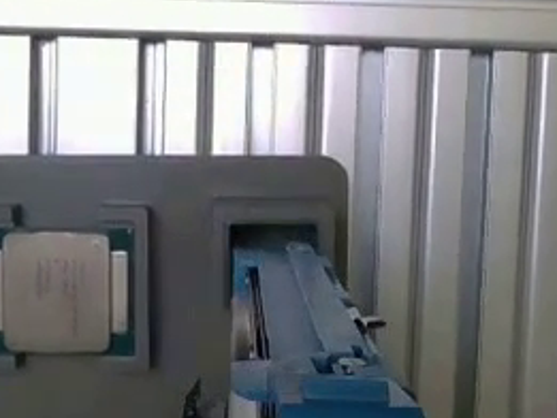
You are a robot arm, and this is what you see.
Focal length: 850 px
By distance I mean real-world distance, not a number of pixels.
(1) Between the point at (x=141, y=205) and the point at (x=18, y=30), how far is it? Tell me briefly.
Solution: About 78 mm.
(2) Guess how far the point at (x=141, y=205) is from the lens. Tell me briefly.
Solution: 293 mm.
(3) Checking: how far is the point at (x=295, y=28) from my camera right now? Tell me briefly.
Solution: 304 mm from the camera.
